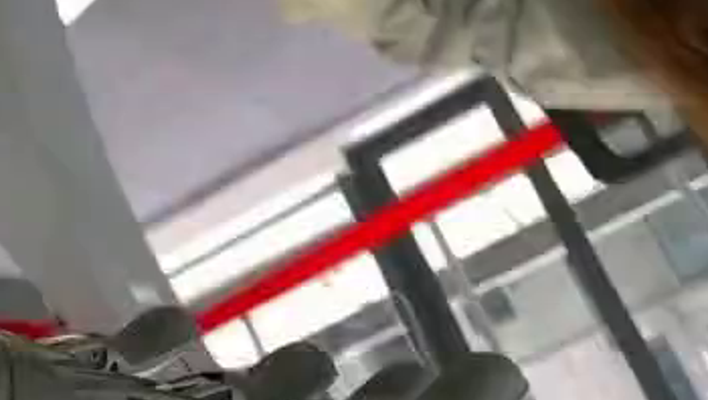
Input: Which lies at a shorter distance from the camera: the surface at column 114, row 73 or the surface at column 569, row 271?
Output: The surface at column 114, row 73
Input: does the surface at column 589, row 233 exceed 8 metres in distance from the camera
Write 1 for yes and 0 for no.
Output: 0
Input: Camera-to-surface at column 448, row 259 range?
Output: 3.58 metres
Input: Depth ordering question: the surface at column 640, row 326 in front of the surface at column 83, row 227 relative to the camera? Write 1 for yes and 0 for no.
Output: 0
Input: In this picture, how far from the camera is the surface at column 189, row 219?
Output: 3.54 metres
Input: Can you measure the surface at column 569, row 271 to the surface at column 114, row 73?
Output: 1.90 metres
